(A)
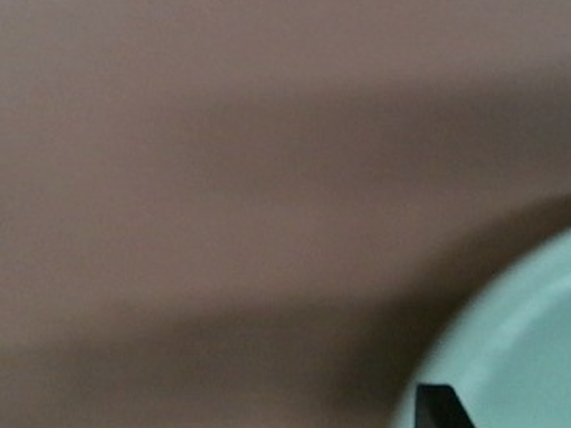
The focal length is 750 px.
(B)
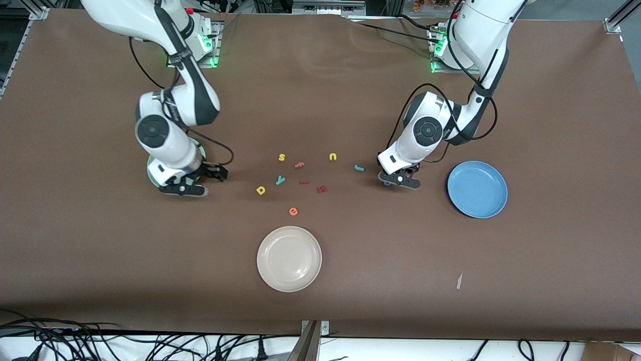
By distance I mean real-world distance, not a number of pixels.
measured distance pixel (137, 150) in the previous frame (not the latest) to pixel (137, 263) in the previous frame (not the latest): 3 centimeters.
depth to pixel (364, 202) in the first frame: 23 centimeters.
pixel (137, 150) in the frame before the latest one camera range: 22 centimeters.
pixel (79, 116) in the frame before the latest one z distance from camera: 21 centimeters.
